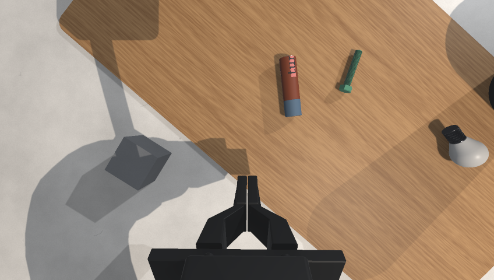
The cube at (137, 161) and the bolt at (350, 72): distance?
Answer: 19.2 cm
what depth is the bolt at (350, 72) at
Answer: 19.1 cm
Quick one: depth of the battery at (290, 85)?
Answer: 18.5 cm
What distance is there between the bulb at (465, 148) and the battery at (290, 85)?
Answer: 15.1 cm
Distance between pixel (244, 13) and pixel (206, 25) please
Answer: 3.6 cm
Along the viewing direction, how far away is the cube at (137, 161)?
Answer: 17.7 cm
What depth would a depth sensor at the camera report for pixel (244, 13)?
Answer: 19.6 cm
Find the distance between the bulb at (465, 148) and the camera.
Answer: 18.1 cm
